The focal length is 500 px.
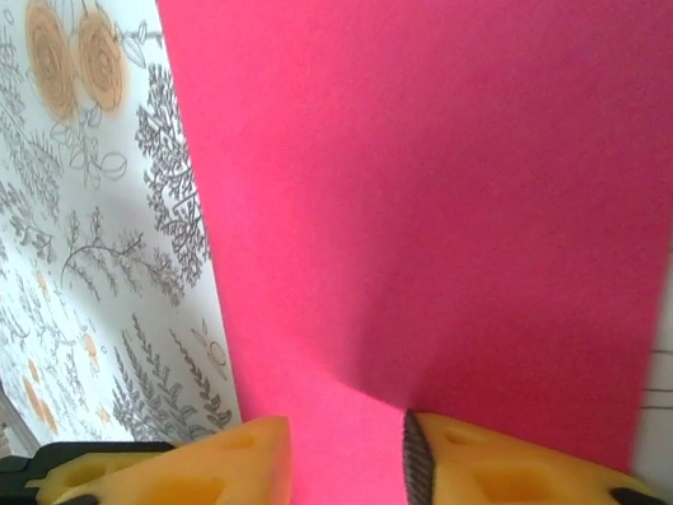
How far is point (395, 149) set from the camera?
78 mm

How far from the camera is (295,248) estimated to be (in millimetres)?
103

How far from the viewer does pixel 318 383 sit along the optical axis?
11.2 centimetres

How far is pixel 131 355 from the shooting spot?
198 mm

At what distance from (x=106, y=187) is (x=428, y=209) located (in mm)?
128

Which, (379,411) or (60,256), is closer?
(379,411)

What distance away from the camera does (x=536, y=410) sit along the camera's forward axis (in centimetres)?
7.4

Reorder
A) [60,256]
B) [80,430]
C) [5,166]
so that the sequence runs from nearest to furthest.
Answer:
[60,256] → [5,166] → [80,430]

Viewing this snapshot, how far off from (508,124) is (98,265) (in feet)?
0.573

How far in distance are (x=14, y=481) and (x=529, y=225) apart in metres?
0.148

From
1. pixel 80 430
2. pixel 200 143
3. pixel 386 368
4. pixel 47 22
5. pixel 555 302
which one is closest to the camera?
pixel 555 302

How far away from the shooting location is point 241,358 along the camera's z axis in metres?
0.133

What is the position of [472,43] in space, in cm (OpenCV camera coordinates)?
(1.8, -2.7, 6.4)

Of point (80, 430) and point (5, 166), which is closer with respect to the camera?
point (5, 166)

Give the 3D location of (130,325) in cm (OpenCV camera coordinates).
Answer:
(-7.8, 2.7, 18.8)

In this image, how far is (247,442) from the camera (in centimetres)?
7.9

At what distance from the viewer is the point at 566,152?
60 mm

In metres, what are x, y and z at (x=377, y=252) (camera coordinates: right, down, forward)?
(0.007, 0.000, 0.087)

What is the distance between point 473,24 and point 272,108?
44mm

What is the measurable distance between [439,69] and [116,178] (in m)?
0.123

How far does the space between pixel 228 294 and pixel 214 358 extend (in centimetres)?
2.8

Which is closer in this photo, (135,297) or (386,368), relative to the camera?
(386,368)

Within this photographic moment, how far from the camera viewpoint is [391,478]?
4.07 inches
